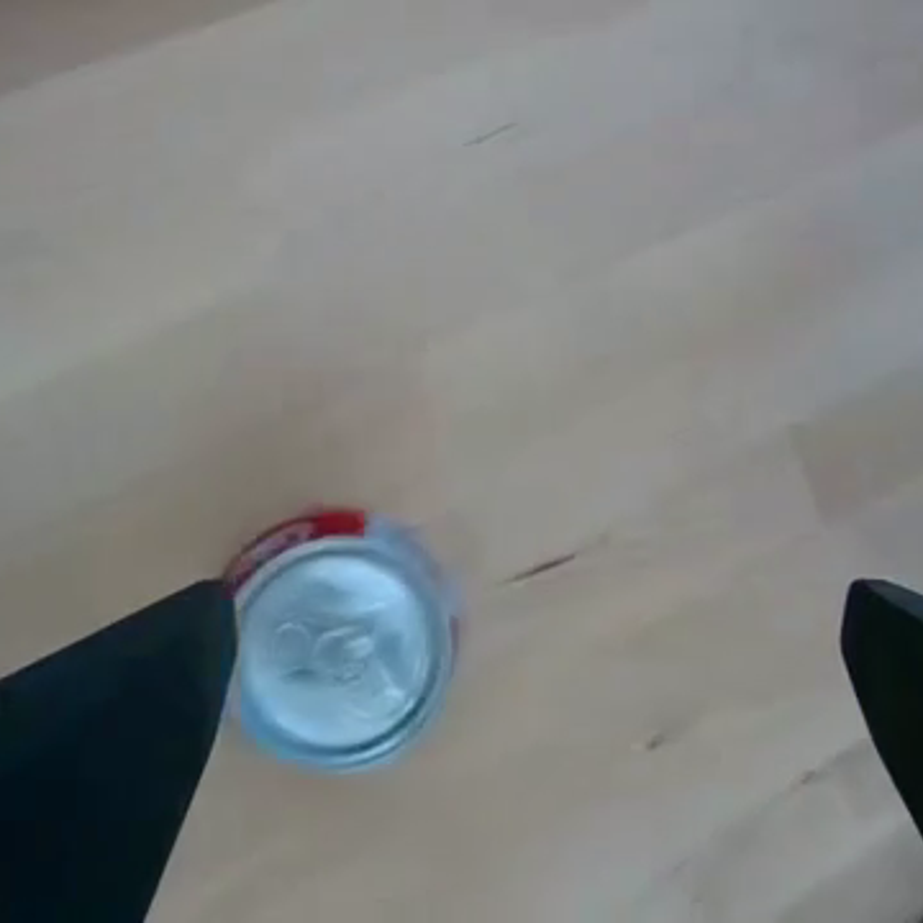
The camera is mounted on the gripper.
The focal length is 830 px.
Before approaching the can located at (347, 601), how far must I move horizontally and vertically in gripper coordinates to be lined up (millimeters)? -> The gripper should go 35 mm left and 38 mm down.
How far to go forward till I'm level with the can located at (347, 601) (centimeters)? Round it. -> Approx. 7 cm.
